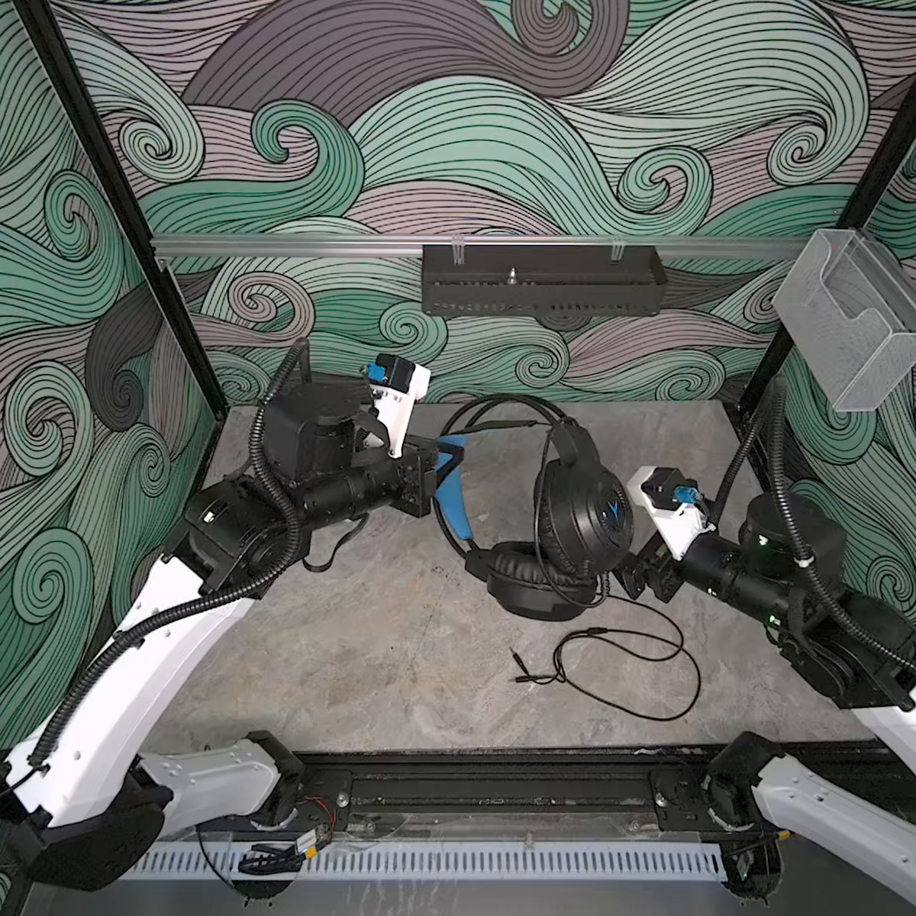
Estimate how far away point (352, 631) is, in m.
0.916
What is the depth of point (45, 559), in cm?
76.2
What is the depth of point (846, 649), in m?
0.426
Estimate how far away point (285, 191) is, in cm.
93.1
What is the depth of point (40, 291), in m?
0.755
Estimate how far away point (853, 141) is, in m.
0.870
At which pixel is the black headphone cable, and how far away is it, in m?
(557, 678), 0.854 m
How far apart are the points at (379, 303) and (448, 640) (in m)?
0.651
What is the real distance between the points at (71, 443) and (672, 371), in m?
1.139
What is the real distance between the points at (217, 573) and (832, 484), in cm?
106.5
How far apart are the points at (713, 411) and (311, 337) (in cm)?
90.3
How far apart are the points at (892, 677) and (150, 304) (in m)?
1.175
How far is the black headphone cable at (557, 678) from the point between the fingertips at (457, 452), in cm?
45.4
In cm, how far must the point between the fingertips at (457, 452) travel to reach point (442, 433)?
3.6
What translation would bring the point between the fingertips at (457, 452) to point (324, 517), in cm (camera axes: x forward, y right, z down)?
-13.5, -11.2, 5.5
